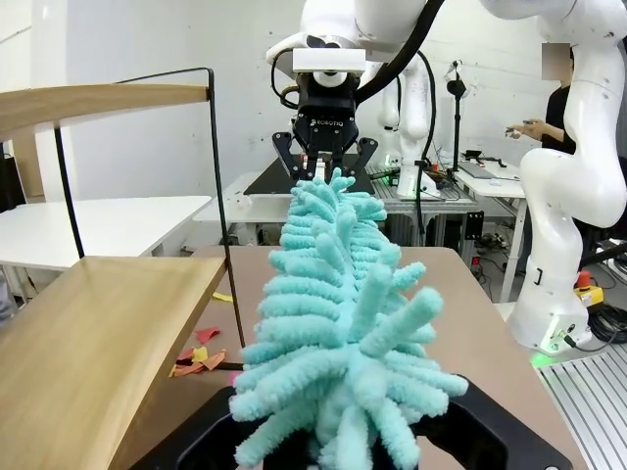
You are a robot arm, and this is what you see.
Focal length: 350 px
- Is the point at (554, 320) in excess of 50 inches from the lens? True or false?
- False.
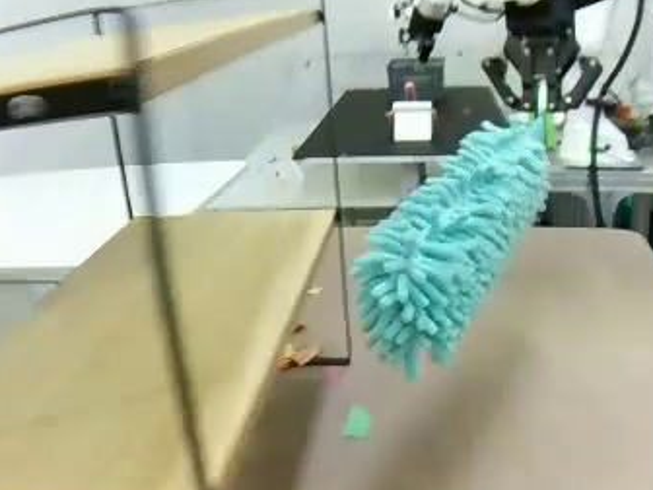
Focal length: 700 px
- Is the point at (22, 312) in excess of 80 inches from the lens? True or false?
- False.
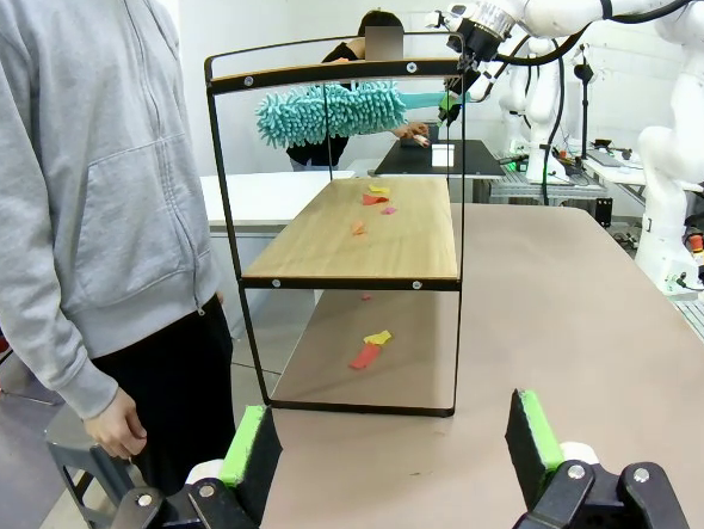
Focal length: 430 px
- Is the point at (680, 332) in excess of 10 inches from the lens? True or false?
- True.
